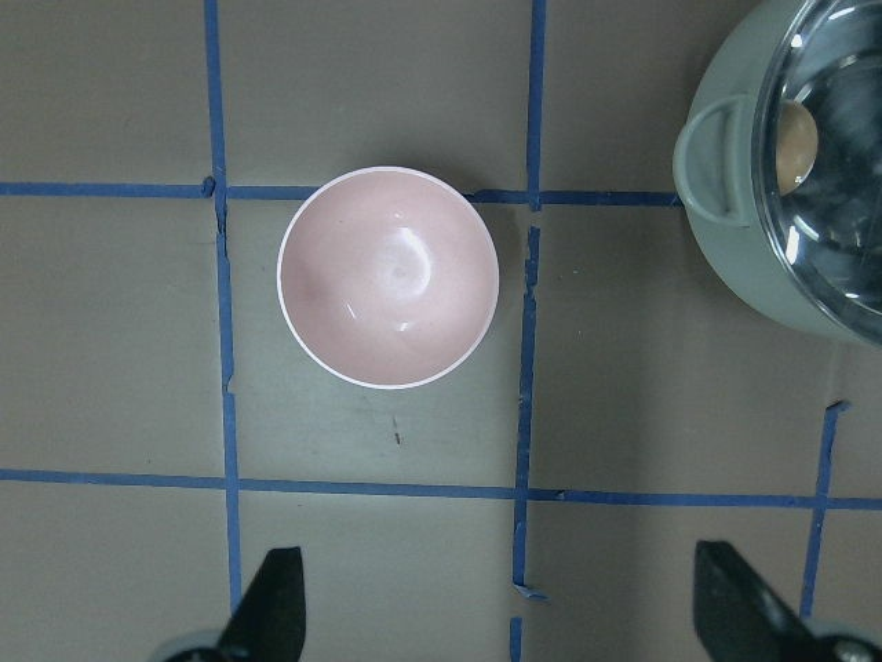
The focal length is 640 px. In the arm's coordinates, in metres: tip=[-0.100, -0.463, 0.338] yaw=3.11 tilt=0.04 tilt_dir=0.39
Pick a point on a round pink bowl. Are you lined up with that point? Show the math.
Round pink bowl: pixel (387, 272)
Going straight down, the gripper lands at: (479, 349)
Error right in the image ≈ -0.069 m
Error up in the image ≈ 0.063 m
Image right, in the arm's axes = (cos(yaw), sin(yaw)) = (cos(3.11), sin(3.11)) = (-1.000, 0.032)
Image up, in the arm's axes = (-sin(yaw), cos(yaw)) = (-0.032, -1.000)
Move = error right * image right + error up * image up = -0.069 * (-1.000, 0.032) + 0.063 * (-0.032, -1.000) = (0.067, -0.065) m
Target = tip + move = (-0.100, -0.463) + (0.067, -0.065) = (-0.033, -0.528) m
Distance to move = sqrt(0.067^2 + (-0.065)^2) = 0.093 m
Lined up (within 0.02 m)? 0.093 >= 0.02, so no
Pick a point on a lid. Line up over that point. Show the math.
Lid: pixel (816, 157)
Going straight down, the gripper lands at: (479, 349)
Error right in the image ≈ 0.226 m
Error up in the image ≈ 0.134 m
Image right, in the arm's axes = (cos(yaw), sin(yaw)) = (cos(3.11), sin(3.11)) = (-1.000, 0.032)
Image up, in the arm's axes = (-sin(yaw), cos(yaw)) = (-0.032, -1.000)
Move = error right * image right + error up * image up = 0.226 * (-1.000, 0.032) + 0.134 * (-0.032, -1.000) = (-0.230, -0.127) m
Target = tip + move = (-0.100, -0.463) + (-0.230, -0.127) = (-0.330, -0.590) m
Distance to move = sqrt((-0.230)^2 + (-0.127)^2) = 0.263 m
Lined up before moving (within 0.02 m)? 0.263 >= 0.02, so no
